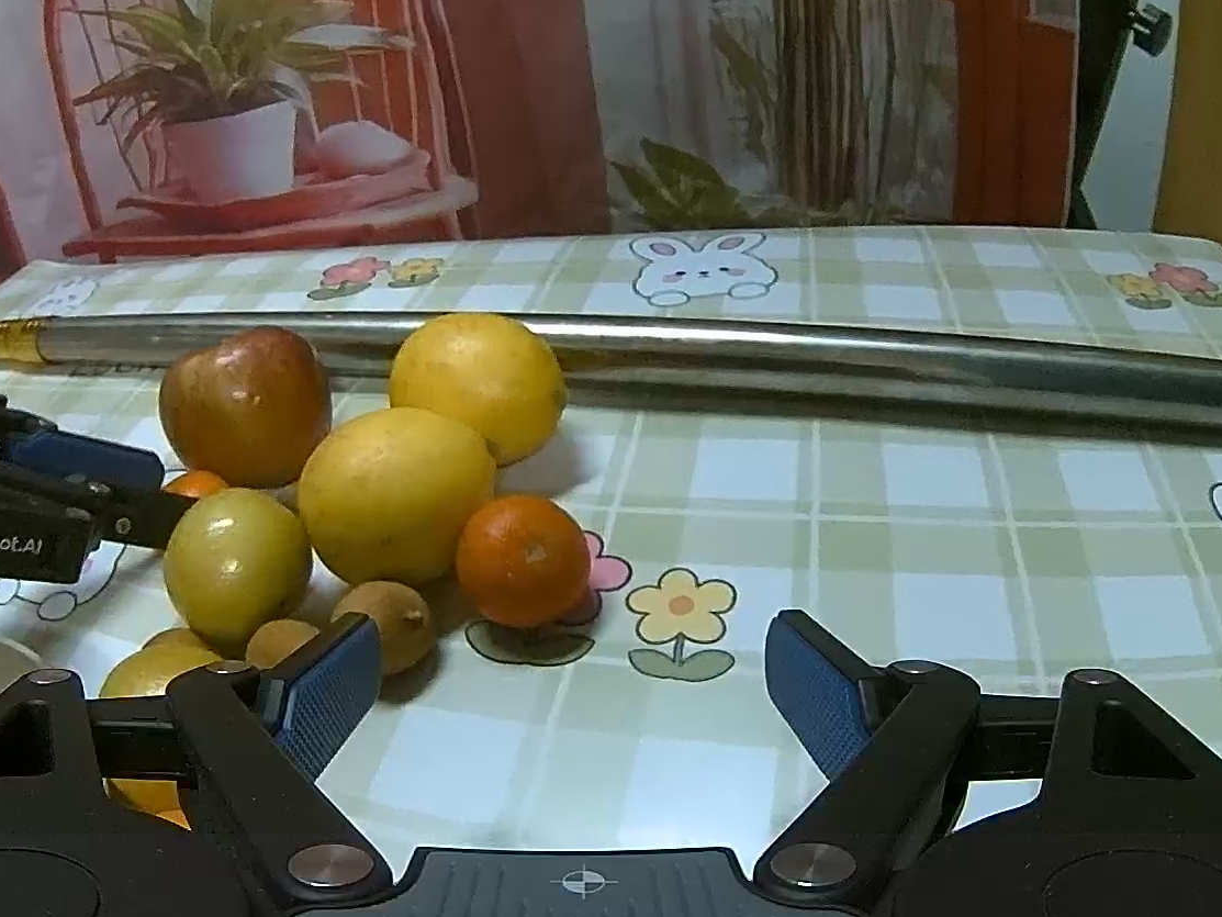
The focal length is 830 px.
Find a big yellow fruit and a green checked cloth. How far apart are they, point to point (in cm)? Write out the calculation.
Big yellow fruit: at (389, 490), depth ≈ 23.0 cm
Green checked cloth: at (1017, 559), depth ≈ 22.4 cm
Offset across the image ≈ 18.9 cm
Depth offset = 23.0 − 22.4 = 0.6 cm
Distance = √(offset across the image² + depth offset²) = √(18.9² + 0.6²) = 18.9 cm
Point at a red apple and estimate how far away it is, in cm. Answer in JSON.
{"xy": [242, 405], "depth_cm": 26.8}
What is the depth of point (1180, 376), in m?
0.24
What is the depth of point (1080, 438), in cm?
26.1
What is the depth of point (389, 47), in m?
0.60
